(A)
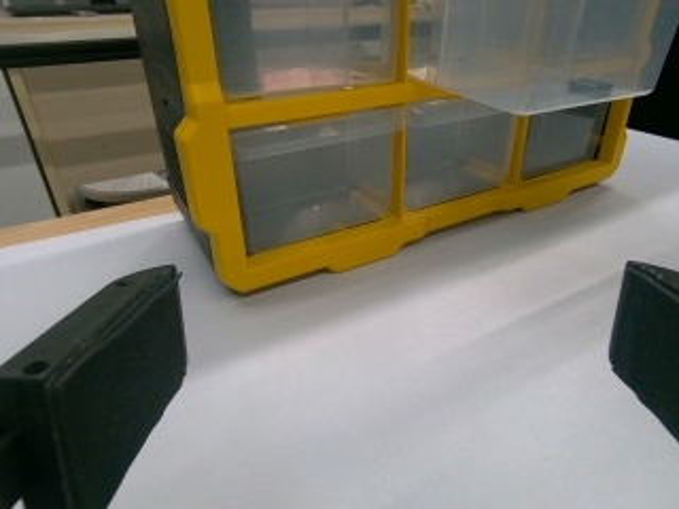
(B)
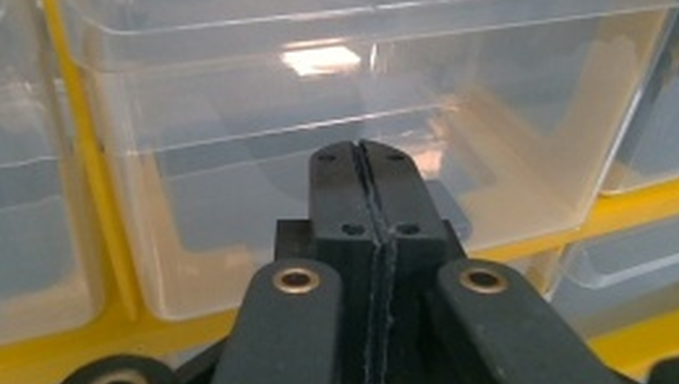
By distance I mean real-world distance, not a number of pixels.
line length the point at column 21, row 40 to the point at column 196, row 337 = 6.6 cm
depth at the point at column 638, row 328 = 25.5 cm
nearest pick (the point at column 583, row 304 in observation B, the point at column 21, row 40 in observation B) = The point at column 21, row 40 in observation B
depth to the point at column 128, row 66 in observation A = 123.5 cm
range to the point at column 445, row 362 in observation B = 7.7 cm
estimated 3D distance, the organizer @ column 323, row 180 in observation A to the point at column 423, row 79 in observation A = 8.9 cm
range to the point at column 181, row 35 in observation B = 8.6 cm
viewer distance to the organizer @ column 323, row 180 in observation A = 29.8 cm
